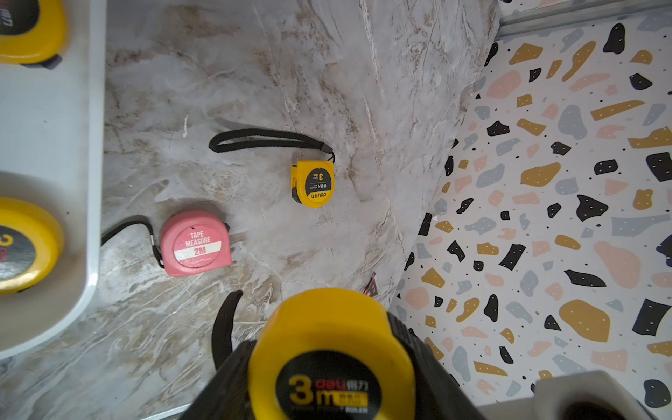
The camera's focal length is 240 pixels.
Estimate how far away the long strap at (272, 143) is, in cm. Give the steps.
Actual span ≈ 13.8 cm
Endpoints: (212, 138), (331, 148)
Apparent span = √((331 − 212)² + (148 − 138)²) = 119 px
Distance from the camera = focal length × actual span ÷ apparent span = 240 × 13.8 ÷ 119 = 27.8 cm
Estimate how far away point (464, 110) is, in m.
0.494
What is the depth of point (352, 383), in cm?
7.1
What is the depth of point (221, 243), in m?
0.240
